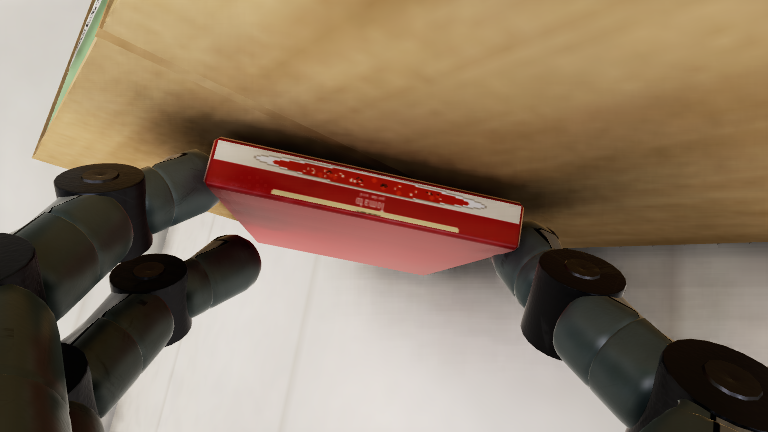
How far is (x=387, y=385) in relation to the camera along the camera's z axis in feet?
0.726

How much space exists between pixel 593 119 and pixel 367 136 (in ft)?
0.151

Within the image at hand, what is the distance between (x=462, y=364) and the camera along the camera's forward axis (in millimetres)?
193

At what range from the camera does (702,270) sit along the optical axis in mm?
139

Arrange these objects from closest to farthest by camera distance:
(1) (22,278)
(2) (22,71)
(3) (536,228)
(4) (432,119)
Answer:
(1) (22,278)
(4) (432,119)
(3) (536,228)
(2) (22,71)

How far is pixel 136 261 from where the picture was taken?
11.2 centimetres

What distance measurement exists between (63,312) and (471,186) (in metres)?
0.091

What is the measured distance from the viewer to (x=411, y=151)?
0.109 m

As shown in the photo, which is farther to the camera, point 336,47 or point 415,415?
point 415,415

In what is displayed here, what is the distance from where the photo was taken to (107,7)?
8.2 centimetres

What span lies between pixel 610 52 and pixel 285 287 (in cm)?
28.0

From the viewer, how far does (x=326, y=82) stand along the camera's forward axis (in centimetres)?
8.6

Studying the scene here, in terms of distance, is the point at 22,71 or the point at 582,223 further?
the point at 22,71

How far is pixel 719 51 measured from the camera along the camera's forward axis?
2.39 inches

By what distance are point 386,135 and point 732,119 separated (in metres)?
0.061

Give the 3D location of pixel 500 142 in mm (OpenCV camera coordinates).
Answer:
(23, -15, 97)

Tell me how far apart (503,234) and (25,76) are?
56.4 centimetres

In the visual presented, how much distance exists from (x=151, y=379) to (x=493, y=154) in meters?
0.467

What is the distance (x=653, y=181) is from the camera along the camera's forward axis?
0.102 meters

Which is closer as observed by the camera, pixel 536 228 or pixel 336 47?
pixel 336 47

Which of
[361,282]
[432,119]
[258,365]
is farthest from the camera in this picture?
[258,365]

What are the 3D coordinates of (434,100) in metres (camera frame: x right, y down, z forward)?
(0.009, -0.020, 0.085)

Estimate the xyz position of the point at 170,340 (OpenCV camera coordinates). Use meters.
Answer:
(-0.049, 0.029, 0.111)
